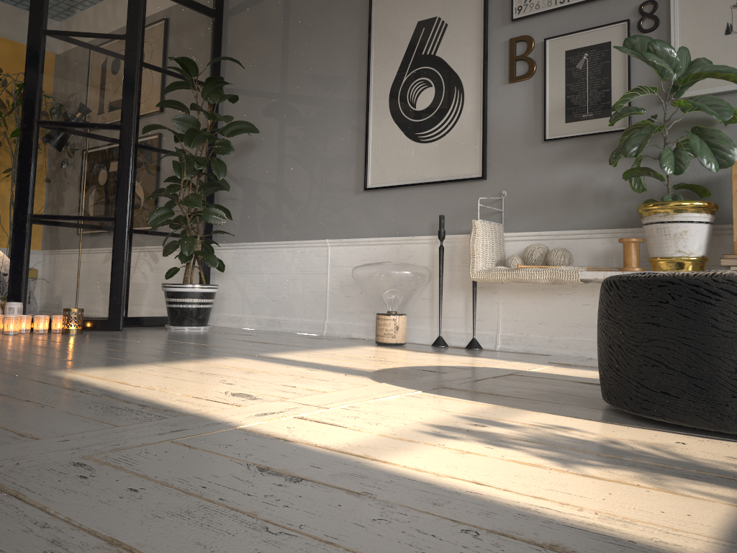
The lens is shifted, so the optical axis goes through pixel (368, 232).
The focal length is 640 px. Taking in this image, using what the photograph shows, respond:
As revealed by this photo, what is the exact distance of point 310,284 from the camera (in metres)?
4.10

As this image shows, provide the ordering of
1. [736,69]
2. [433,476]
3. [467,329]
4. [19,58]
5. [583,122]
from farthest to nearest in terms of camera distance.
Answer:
1. [19,58]
2. [467,329]
3. [583,122]
4. [736,69]
5. [433,476]

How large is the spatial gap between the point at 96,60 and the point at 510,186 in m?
2.55

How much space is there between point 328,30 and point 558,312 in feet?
7.78

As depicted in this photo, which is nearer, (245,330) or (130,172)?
(130,172)

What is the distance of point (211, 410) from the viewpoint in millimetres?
1465

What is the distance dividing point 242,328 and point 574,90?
8.74ft

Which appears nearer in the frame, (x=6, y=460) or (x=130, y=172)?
(x=6, y=460)

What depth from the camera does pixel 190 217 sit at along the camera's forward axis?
4107 millimetres

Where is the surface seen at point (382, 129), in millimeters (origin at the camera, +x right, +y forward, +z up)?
(84, 3820, 622)

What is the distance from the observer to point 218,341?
10.8 feet

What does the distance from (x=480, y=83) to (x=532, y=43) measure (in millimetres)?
334

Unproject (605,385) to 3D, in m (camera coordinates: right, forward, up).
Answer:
(0.59, 1.58, -0.38)

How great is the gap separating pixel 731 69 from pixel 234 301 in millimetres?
3334

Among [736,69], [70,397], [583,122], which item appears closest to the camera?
[70,397]

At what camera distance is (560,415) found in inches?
59.8

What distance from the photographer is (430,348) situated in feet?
10.7

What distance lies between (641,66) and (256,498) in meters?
2.76

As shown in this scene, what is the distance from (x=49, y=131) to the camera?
3751 mm

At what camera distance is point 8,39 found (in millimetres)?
6205

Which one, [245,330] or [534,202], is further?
[245,330]

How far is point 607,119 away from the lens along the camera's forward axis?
2993 millimetres

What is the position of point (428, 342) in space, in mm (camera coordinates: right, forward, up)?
(329, 3487, -599)
